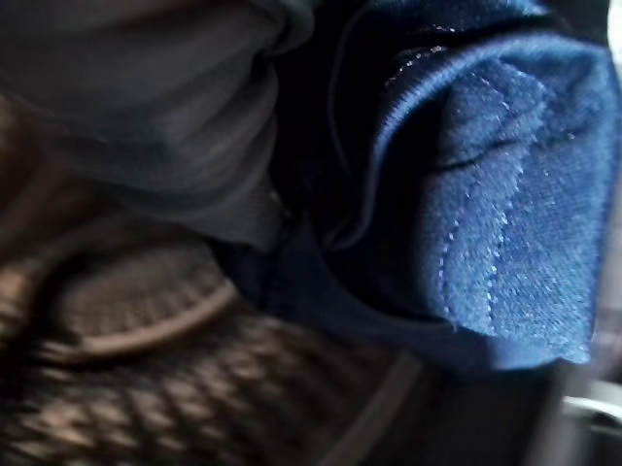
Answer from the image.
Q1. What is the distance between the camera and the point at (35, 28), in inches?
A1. 2.5 in

